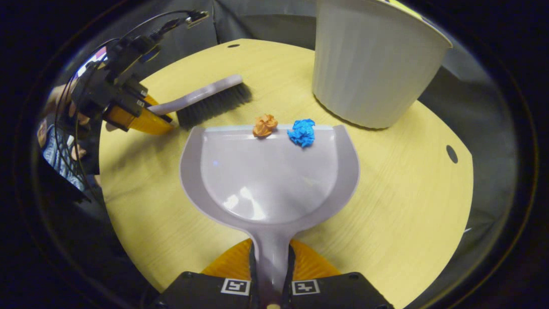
As far as I can tell, the lilac dustpan at [272, 183] is 19.2cm from the camera.
Relative to the camera, the yellow wooden table at [403, 199] sits at a depth of 18.5cm.
From where the picture was taken, the orange paper ball at [264, 125] is about 20.9cm away.
Given the surface at [327, 278] and the blue paper ball at [302, 132], the farther one from the lens is the blue paper ball at [302, 132].
In camera coordinates, the surface at [243, 289] has a depth of 5.5cm.
The range from the camera to the surface at [269, 152] is 21.3cm.
In terms of distance to the camera, between the surface at [228, 62] and the surface at [384, 153] the larger belongs to the surface at [228, 62].
Of the pair the surface at [354, 160] and the surface at [292, 68], the one farther out is the surface at [292, 68].
